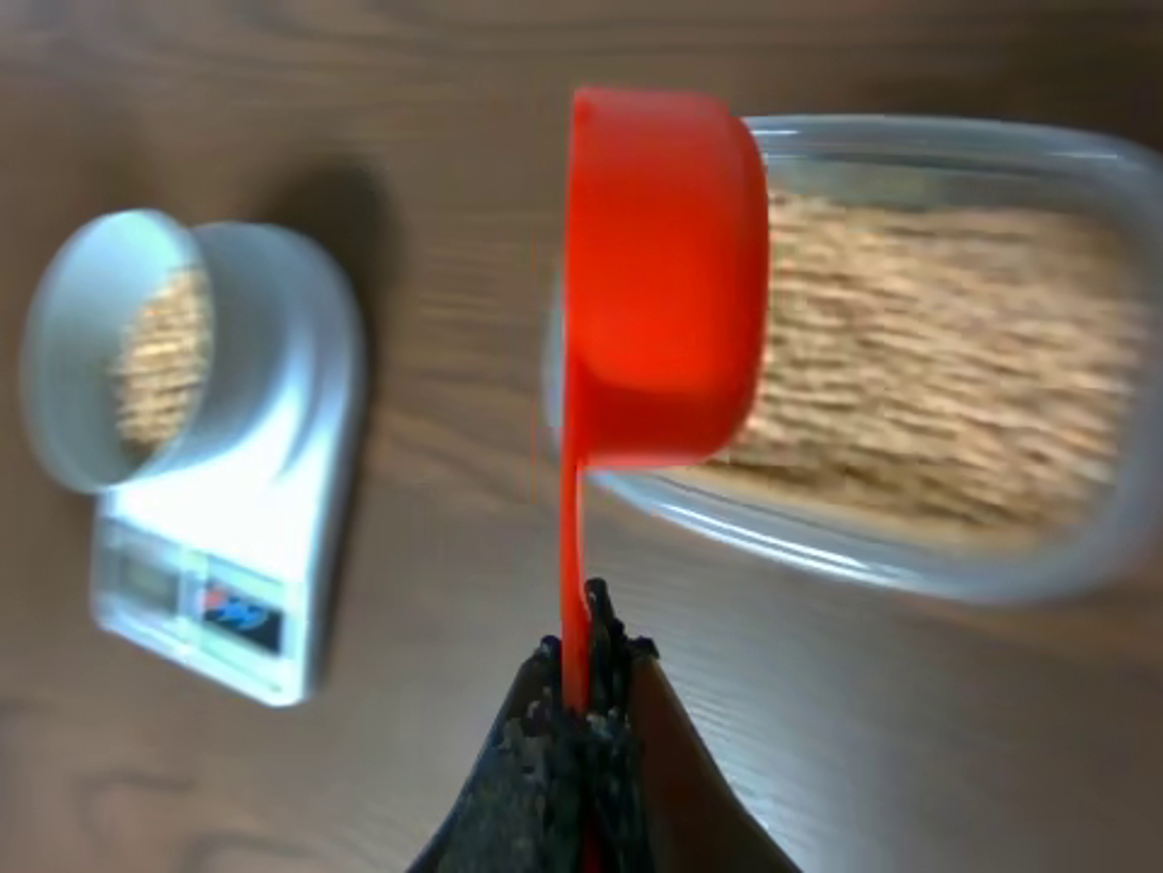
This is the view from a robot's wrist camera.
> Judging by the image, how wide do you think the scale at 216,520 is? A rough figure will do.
Approx. 14 cm.
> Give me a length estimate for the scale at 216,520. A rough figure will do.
Approx. 22 cm.
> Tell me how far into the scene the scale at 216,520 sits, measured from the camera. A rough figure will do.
Approx. 38 cm.
